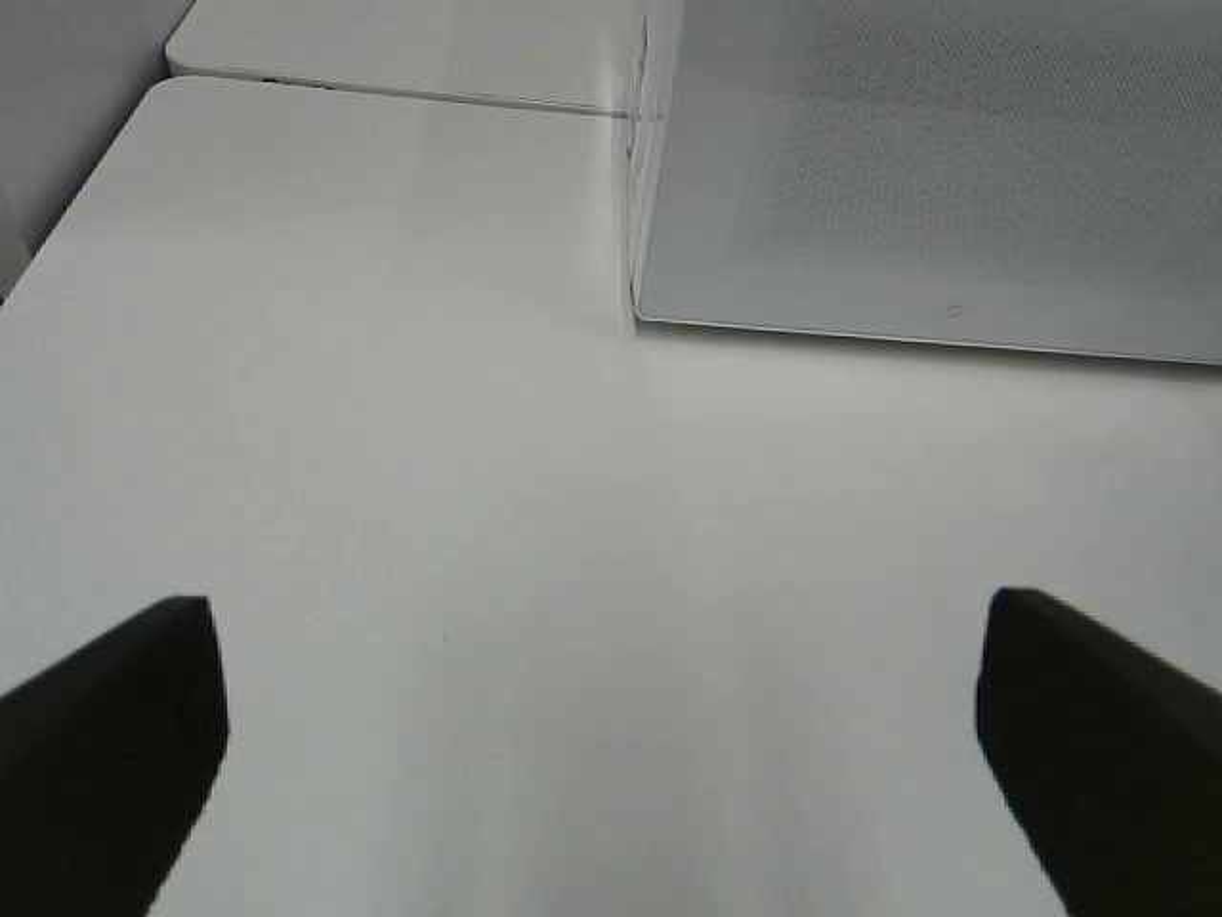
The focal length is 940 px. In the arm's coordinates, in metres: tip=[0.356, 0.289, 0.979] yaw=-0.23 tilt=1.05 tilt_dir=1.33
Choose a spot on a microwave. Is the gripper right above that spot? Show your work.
Microwave: pixel (955, 172)
Spot straight below the gripper: below the picture
Offset right in the picture ≈ 0.161 m
Offset up in the picture ≈ 0.296 m
Picture right, in the arm's axes = (cos(yaw), sin(yaw)) = (cos(-0.23), sin(-0.23)) = (0.974, -0.228)
Picture up, in the arm's axes = (-sin(yaw), cos(yaw)) = (0.228, 0.974)
Move = offset right × picture right + offset up × picture up = 0.161 × (0.974, -0.228) + 0.296 × (0.228, 0.974) = (0.224, 0.252) m
Goal = tip + move = (0.356, 0.289) + (0.224, 0.252) = (0.580, 0.541) m
Distance to move = √(0.224² + 0.252²) = 0.337 m
Lined up (within 0.02 m)? 0.337 ≥ 0.02, so no
